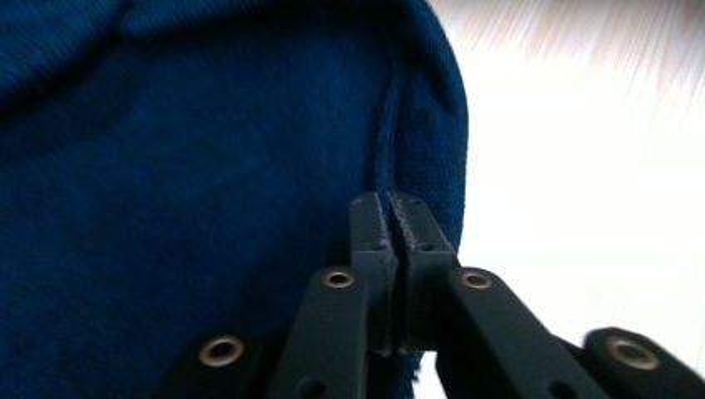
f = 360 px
please estimate depth for the blue cloth at (207, 167)
[cm]
10.3
what is distance of the surface at (98, 148) to the camera
[cm]
10.0
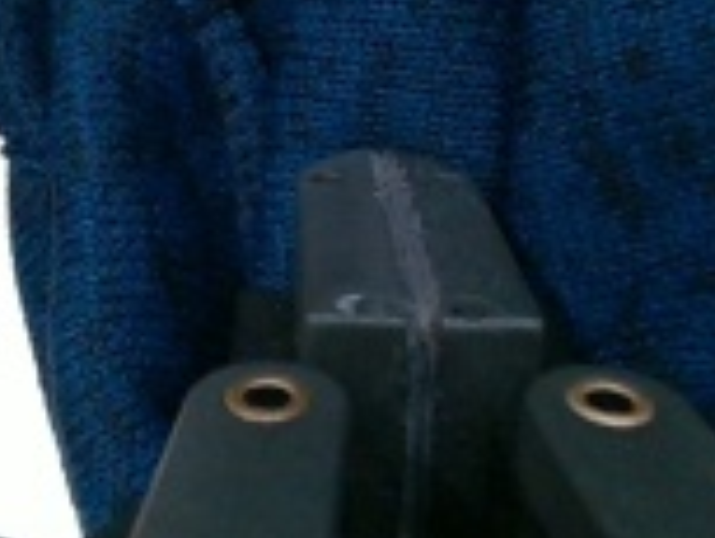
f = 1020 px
please estimate depth for the surface at (193, 470)
[cm]
6.1
what is distance of the surface at (250, 203) to the camera
[cm]
10.5
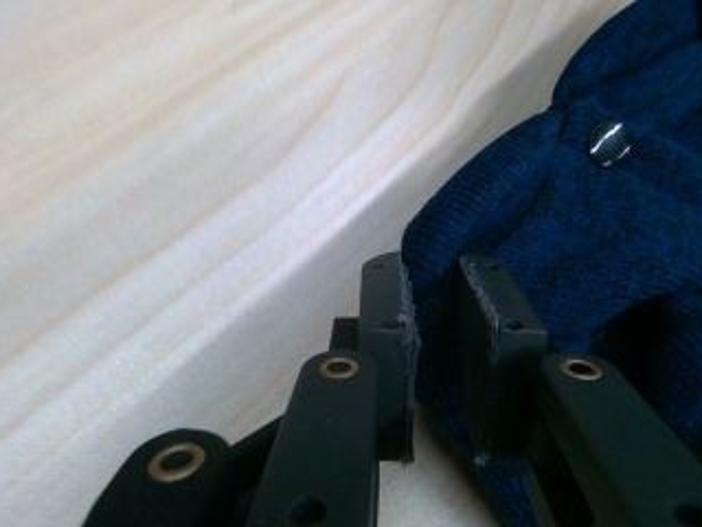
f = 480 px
please estimate depth for the knit cloth at (672, 251)
[cm]
9.4
what is distance of the surface at (571, 251) to the camera
[cm]
9.9
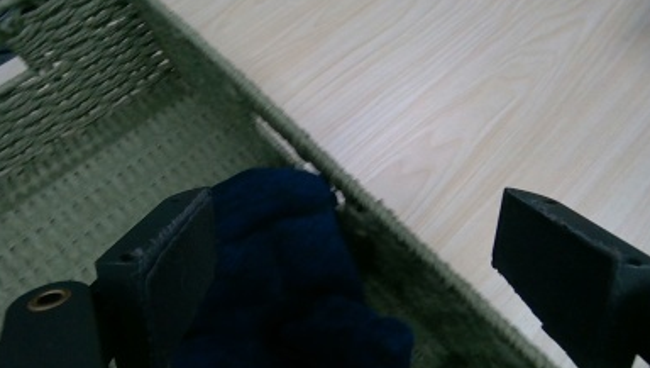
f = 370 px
please estimate depth for the dark blue cloth at (295, 278)
[cm]
15.2
what is distance of the surface at (361, 143) to the camera
[cm]
31.1
